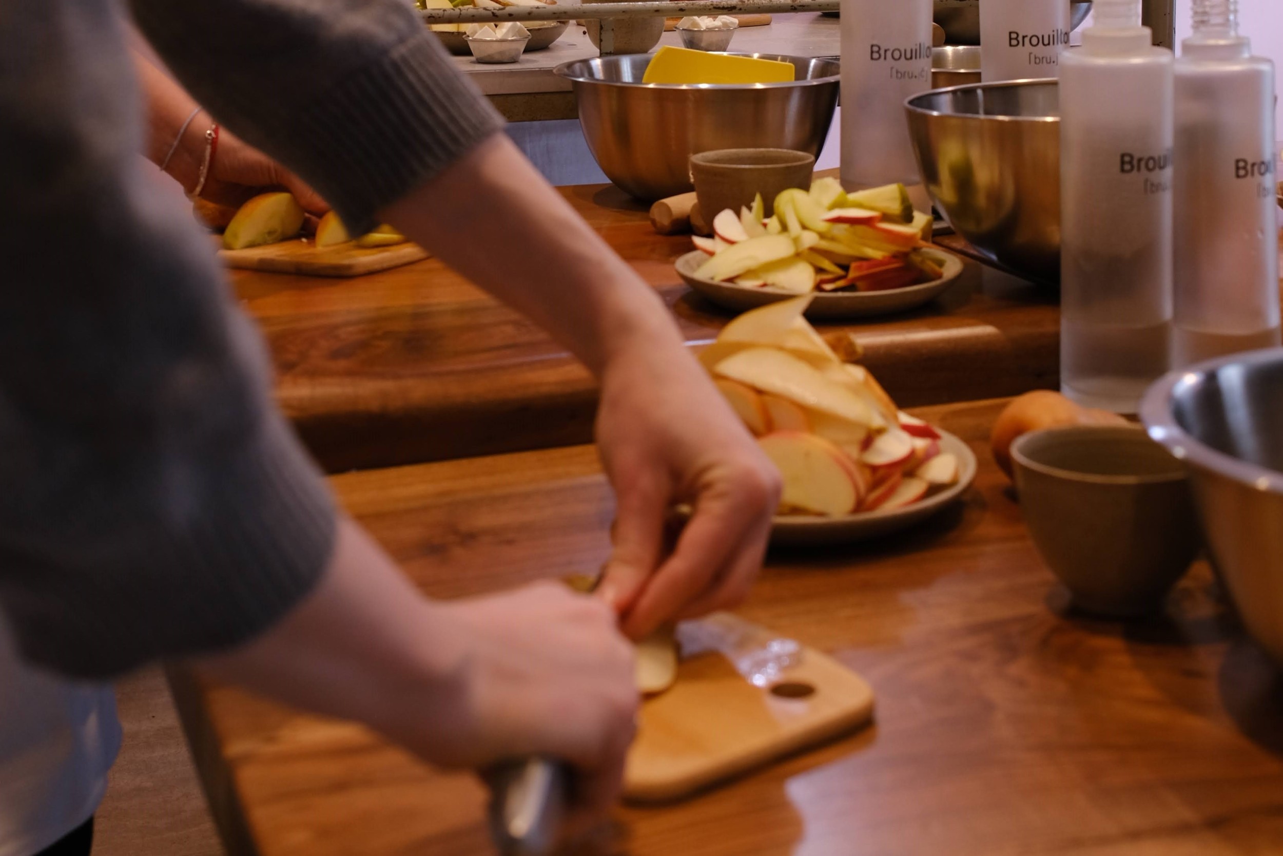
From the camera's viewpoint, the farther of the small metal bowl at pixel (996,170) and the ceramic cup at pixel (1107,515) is the small metal bowl.
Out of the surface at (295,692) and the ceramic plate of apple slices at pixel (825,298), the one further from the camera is the ceramic plate of apple slices at pixel (825,298).
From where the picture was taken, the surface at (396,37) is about 1.14m away.
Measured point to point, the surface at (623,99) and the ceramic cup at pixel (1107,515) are 0.93m apart.
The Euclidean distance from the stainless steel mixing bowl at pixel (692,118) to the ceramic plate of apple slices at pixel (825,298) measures 0.41m.
